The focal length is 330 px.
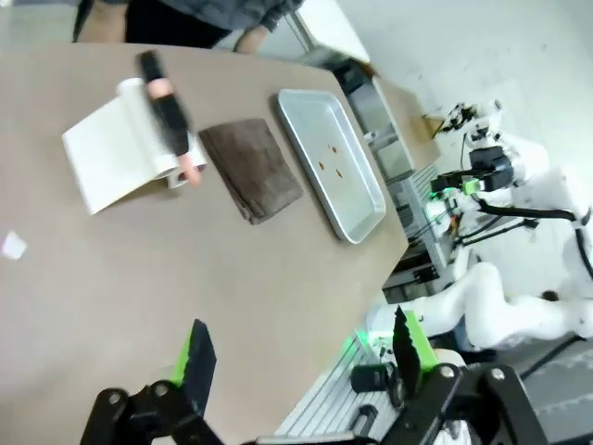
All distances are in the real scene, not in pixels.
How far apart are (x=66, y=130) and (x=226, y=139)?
0.253 metres

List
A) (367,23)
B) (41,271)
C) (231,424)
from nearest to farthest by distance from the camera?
(41,271) < (231,424) < (367,23)

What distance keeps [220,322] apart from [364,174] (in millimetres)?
644

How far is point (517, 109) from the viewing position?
3.091 meters

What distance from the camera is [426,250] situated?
221.3 cm

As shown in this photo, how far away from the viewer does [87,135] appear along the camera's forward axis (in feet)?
0.981

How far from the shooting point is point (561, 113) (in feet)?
9.070

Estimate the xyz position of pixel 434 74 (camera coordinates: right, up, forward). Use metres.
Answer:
(1.601, 2.024, 3.539)

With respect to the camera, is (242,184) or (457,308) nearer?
(242,184)

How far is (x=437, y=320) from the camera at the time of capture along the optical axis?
859 mm

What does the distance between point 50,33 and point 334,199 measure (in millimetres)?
1432

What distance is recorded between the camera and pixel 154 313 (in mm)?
340

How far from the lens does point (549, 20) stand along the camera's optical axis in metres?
2.420

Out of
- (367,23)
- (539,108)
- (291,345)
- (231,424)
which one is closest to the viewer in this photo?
(231,424)

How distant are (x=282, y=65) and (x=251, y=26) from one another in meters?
0.145

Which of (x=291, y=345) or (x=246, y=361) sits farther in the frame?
(x=291, y=345)

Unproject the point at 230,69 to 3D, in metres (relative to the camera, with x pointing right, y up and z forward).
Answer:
(-0.141, 0.330, 0.581)

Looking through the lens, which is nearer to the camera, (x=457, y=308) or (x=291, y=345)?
(x=291, y=345)

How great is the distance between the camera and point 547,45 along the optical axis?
2576 millimetres

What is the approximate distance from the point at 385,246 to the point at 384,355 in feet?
1.055

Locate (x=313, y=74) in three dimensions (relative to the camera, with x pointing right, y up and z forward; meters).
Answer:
(0.030, 0.479, 0.888)

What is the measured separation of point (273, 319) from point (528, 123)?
3.950 meters

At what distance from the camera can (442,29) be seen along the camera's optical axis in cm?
325.7
